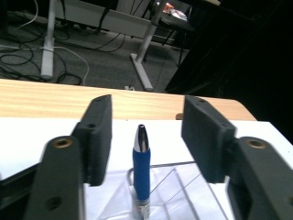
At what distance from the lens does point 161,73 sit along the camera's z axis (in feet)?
6.078

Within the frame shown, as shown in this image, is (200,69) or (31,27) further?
(31,27)

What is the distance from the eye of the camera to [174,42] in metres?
2.362

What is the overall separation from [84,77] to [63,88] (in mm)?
1105

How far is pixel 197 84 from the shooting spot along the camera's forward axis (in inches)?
56.92

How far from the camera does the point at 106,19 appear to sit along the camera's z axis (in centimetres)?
138.7

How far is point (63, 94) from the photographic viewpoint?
12.65 inches

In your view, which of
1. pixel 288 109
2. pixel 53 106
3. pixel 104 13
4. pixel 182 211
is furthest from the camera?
pixel 288 109

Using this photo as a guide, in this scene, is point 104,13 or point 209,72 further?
point 209,72

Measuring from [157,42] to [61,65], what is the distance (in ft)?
4.127

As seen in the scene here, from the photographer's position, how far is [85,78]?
1.380m

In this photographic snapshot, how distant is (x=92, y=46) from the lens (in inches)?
67.74

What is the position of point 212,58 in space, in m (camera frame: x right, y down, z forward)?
(0.421, -0.330, 1.292)

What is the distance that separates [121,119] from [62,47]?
146.9cm

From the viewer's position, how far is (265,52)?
3.871 ft

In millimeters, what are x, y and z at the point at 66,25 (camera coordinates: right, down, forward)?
(-741, -782, 1787)

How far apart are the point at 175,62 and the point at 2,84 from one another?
1.981m
